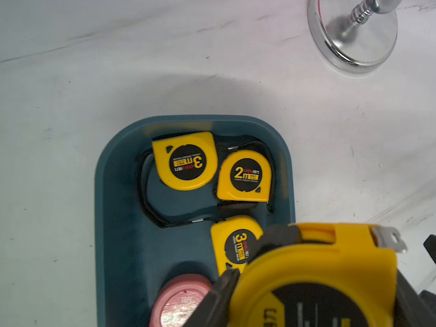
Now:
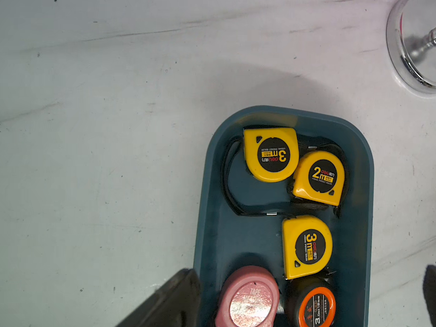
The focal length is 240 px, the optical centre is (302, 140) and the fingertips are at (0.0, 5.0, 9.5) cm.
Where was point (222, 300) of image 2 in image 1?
[152, 314]
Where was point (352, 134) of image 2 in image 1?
[266, 131]
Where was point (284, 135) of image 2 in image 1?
[198, 141]
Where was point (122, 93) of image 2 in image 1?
[10, 123]
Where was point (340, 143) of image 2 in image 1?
[263, 139]
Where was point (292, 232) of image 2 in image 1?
[221, 235]
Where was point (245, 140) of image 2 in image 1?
[155, 151]
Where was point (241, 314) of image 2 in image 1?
[174, 324]
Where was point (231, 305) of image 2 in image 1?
[161, 317]
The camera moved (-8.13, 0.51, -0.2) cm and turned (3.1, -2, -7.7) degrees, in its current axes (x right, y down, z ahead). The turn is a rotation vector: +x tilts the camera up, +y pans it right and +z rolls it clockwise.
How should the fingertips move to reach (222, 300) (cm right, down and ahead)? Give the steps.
Match in image 1: (152, 314)
Lens distortion: small
With the camera's turn undone = (152, 314) rotated by (-3.1, 2, 7.7) degrees = (135, 308)
Shift in x = 135 - 222 = -87 px
Pixels from centre = 135 - 302 = -167 px
Depth = (focal length × move right - pixels from centre × move ahead) / shift = (240 × (-8.13) - (-167) × (-0.2)) / (-87) = (-1951.2 - 33.4) / (-87) = -1984.6 / (-87) = 22.8 cm
Right of the camera ≈ -7.6 cm
Down from the camera ≈ 14.3 cm
From the fingertips = (right, down, depth) - fingertips = (-7.6, 14.3, 22.8) - (0.0, 5.0, 9.5) = (-7.6, 9.3, 13.3) cm
Between the fingers? no
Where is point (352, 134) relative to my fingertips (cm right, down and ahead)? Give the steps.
Match in image 1: (266, 131)
Lens distortion: small
With the camera's turn undone = (266, 131) rotated by (-3.1, 2, 7.7) degrees = (275, 140)
Shift in x = 275 - 352 = -77 px
Pixels from centre = 275 - 302 = -27 px
Depth = (focal length × move right - pixels from centre × move ahead) / shift = (240 × (-8.13) - (-27) × (-0.2)) / (-77) = (-1951.2 - 5.4) / (-77) = -1956.6 / (-77) = 25.4 cm
Right of the camera = (x - centre x) × depth / focal length = (352 - 302) × 25.4 / 240 = 5.3 cm
Down from the camera = (y - centre y) × depth / focal length = (134 - 140) × 25.4 / 240 = -0.6 cm
From the fingertips = (right, down, depth) - fingertips = (5.3, -0.6, 25.4) - (0.0, 5.0, 9.5) = (5.3, -5.6, 15.9) cm
Between the fingers? no
